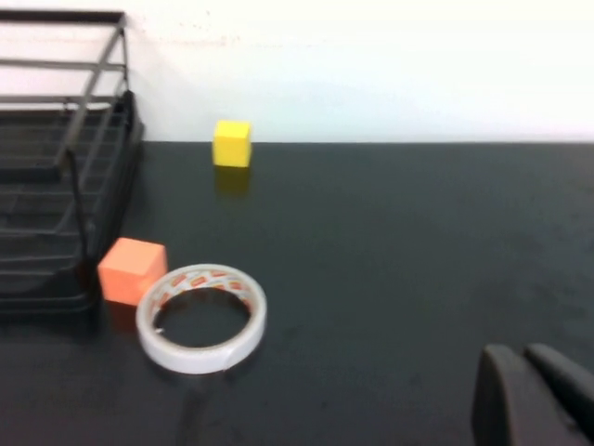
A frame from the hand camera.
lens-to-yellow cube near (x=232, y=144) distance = 60cm
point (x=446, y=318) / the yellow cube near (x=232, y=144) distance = 29cm
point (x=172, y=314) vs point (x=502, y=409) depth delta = 34cm
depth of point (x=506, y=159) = 65cm
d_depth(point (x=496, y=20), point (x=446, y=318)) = 16cm
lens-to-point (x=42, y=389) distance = 39cm
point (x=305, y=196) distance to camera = 58cm
